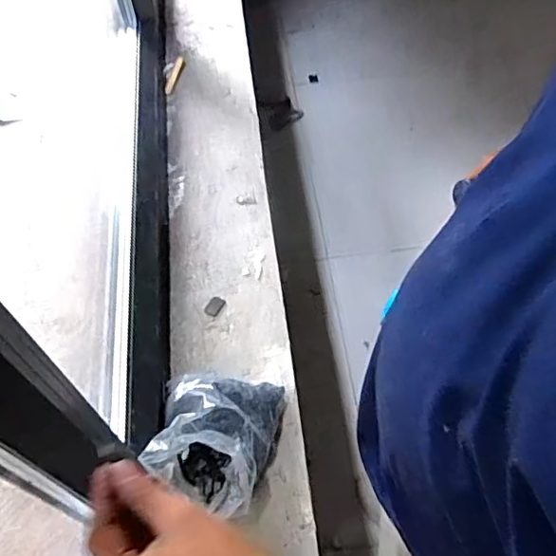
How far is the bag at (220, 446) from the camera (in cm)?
77.4
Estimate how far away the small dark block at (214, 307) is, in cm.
94.0
